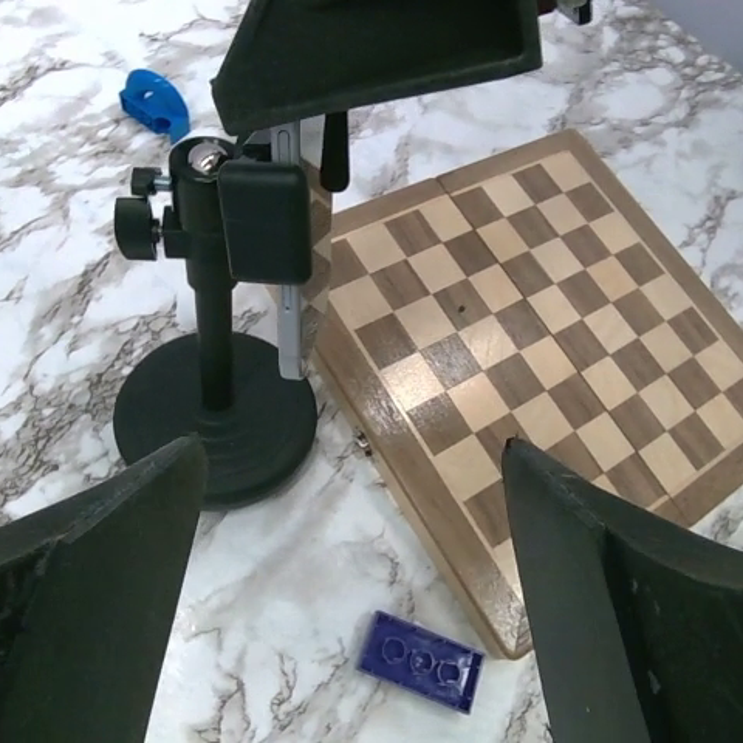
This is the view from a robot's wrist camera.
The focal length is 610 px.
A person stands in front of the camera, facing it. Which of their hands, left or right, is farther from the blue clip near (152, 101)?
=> Left.
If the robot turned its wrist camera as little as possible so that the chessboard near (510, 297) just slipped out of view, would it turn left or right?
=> Left.
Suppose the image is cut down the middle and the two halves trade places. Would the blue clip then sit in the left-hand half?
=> No.
